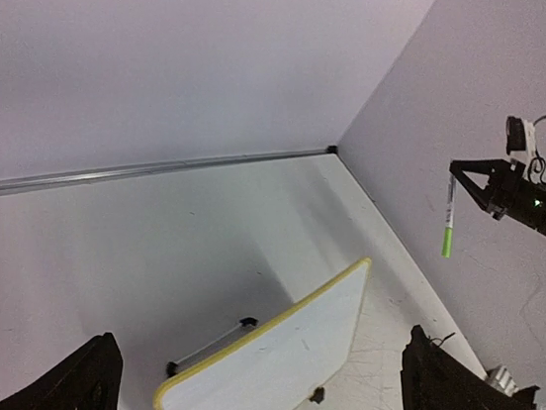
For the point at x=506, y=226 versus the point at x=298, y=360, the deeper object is the point at x=506, y=226.
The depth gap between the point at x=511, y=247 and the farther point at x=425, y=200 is 0.155 meters.
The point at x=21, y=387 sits 0.295 meters from the camera.
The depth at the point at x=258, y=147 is 0.769 meters.
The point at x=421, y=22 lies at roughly 0.681 meters from the camera.
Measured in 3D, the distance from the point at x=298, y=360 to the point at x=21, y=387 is 0.349 meters.
